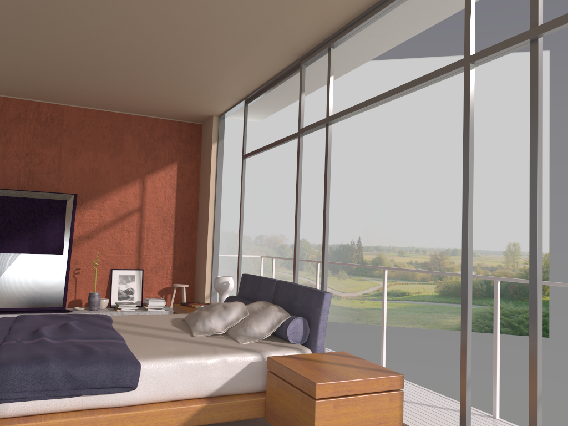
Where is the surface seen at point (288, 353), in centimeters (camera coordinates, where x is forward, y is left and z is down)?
(324, -3, 93)

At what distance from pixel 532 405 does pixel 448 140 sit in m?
21.8

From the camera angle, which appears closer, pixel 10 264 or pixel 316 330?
pixel 316 330

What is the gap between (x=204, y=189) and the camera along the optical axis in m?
7.57

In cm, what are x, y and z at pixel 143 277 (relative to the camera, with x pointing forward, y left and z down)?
(739, 211, 97)

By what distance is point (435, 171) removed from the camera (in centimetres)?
2287

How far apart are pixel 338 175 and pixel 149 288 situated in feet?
57.2

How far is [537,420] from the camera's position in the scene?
2421 millimetres

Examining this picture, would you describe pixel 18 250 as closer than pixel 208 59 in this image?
No

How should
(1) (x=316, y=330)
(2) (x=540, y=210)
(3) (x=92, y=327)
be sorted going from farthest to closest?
1. (3) (x=92, y=327)
2. (1) (x=316, y=330)
3. (2) (x=540, y=210)

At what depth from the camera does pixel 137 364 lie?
2814 mm

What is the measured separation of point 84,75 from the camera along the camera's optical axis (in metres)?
5.77

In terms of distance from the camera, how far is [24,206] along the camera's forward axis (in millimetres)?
6399

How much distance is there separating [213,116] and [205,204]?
1.34m

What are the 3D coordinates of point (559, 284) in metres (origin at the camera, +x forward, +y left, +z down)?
(3.14, -1.76, 0.46)

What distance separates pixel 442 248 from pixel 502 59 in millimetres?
9047

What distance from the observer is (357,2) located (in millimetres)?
3814

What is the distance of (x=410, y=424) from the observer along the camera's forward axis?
11.0ft

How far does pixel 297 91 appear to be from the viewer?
6.07 metres

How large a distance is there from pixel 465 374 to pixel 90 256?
575 cm

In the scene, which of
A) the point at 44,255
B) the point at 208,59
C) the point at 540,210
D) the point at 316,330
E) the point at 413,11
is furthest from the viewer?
the point at 44,255

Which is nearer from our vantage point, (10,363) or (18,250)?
(10,363)

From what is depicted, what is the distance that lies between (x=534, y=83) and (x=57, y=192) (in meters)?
6.30
